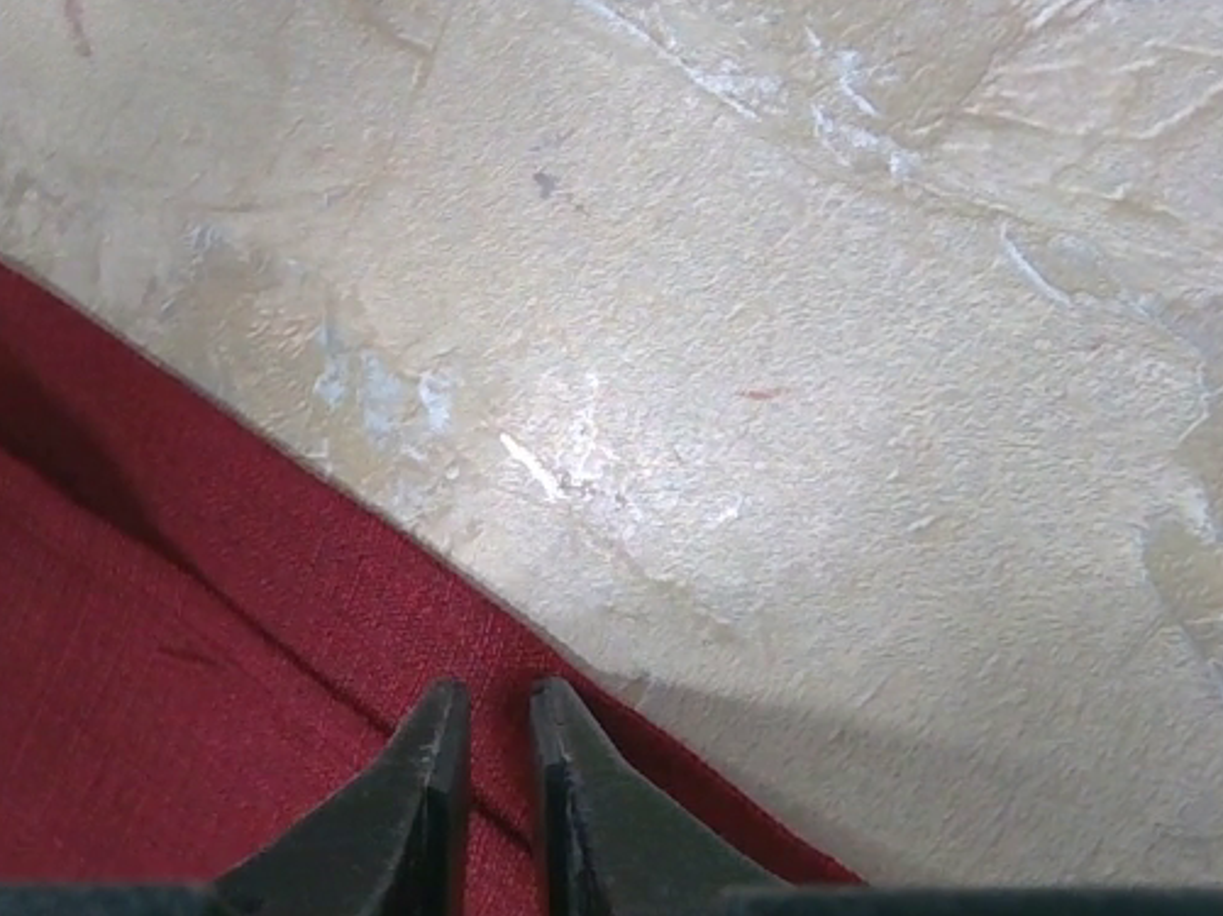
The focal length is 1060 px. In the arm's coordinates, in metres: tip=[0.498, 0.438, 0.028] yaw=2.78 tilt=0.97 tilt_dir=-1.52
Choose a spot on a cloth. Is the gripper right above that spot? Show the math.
Cloth: at (135, 633)
Spot straight below the gripper: (519, 695)
Gap right in the picture ≈ -0.080 m
Gap up in the picture ≈ 0.006 m
Picture right, in the arm's axes = (cos(yaw), sin(yaw)) = (cos(2.78), sin(2.78)) = (-0.935, 0.354)
Picture up, in the arm's axes = (-sin(yaw), cos(yaw)) = (-0.354, -0.935)
Move = gap right · picture right + gap up · picture up = -0.080 · (-0.935, 0.354) + 0.006 · (-0.354, -0.935) = (0.073, -0.034) m
Goal = tip + move = (0.498, 0.438) + (0.073, -0.034) = (0.571, 0.404) m
Length of the move = √(0.073² + (-0.034)²) = 0.081 m
Lined up (within 0.02 m)? 0.081 ≥ 0.02, so no
